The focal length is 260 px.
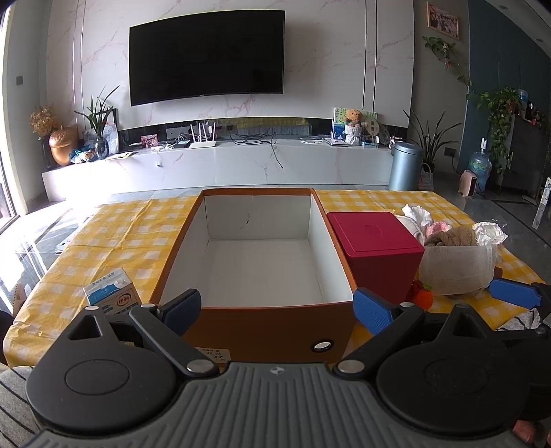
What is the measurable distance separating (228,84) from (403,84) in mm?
1504

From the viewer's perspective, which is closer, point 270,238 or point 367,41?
point 270,238

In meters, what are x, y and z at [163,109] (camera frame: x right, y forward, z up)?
(-0.928, 1.798, 0.990)

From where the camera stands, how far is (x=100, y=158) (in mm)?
1724

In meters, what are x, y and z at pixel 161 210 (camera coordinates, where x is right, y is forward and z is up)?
(-0.322, 0.669, 0.058)

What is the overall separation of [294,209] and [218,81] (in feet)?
5.334

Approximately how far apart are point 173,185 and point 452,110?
2.727 m

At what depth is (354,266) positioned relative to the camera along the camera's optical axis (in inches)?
12.03

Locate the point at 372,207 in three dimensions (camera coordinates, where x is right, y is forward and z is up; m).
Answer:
(0.267, 0.690, 0.064)

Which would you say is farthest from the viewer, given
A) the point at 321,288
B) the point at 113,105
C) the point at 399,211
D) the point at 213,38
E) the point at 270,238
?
the point at 113,105

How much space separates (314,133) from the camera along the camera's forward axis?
2041mm

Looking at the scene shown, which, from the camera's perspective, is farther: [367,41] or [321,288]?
[367,41]

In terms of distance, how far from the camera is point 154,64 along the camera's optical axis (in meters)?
1.500

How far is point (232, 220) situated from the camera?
51.5cm

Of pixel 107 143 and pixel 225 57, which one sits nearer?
pixel 225 57

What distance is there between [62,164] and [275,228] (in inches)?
93.12

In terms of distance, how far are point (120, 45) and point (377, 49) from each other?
2181 millimetres

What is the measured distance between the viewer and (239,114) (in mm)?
1898

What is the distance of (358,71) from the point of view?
1.759 metres

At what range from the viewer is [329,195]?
0.746m

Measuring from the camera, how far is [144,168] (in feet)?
5.815

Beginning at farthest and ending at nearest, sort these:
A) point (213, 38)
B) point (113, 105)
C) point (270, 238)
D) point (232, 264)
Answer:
point (113, 105) > point (213, 38) > point (270, 238) > point (232, 264)

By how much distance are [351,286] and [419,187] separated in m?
2.030
